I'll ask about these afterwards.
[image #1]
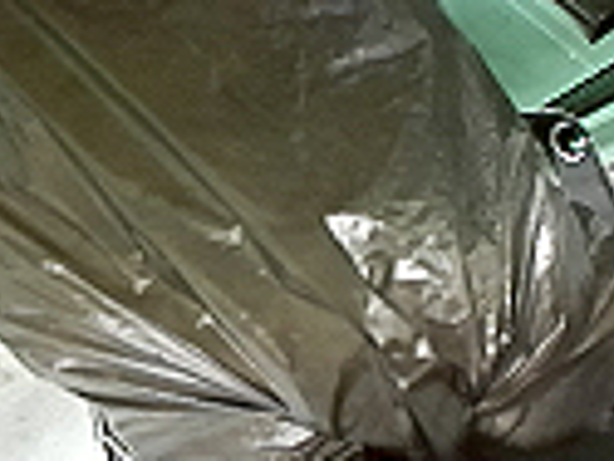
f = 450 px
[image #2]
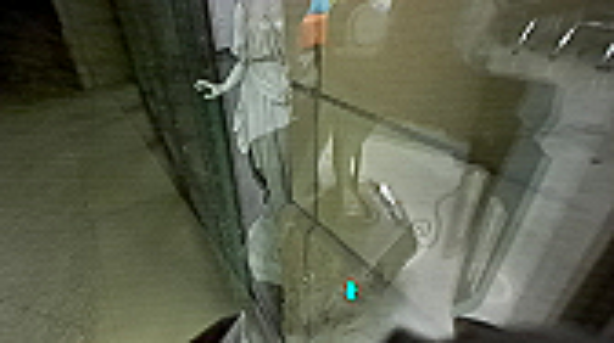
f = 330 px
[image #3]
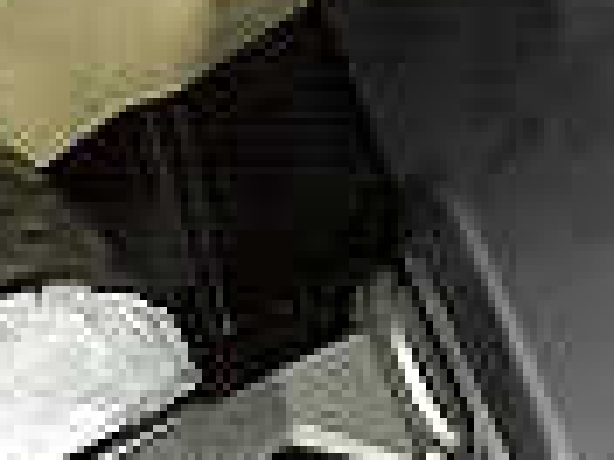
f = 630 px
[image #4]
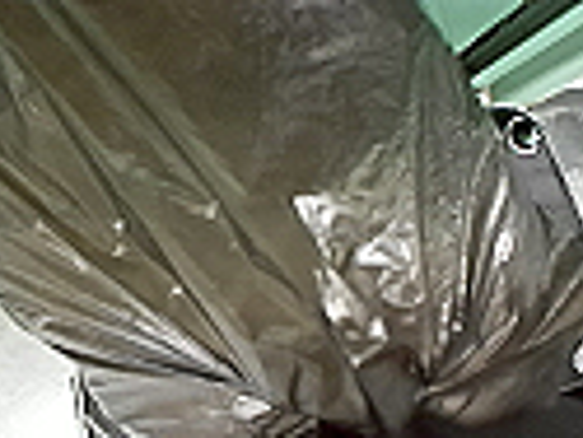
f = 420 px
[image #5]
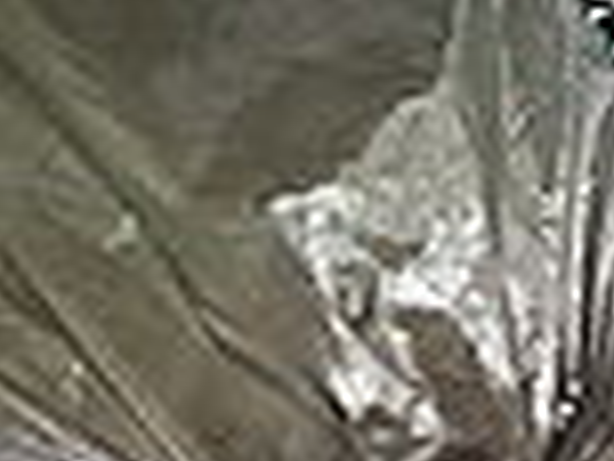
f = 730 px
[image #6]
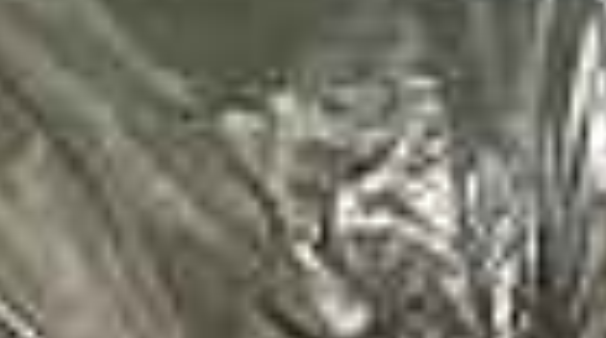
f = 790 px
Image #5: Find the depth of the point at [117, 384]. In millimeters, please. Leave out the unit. 149
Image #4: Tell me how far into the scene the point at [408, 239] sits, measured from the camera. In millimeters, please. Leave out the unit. 140
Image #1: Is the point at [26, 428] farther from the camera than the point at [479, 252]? Yes
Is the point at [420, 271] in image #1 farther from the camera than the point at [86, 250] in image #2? No
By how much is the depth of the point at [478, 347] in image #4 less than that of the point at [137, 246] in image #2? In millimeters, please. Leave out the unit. 1556
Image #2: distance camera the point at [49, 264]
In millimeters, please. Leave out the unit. 1639
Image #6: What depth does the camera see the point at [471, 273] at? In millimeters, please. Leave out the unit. 140
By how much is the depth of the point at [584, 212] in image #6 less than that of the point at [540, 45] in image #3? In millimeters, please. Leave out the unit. 246
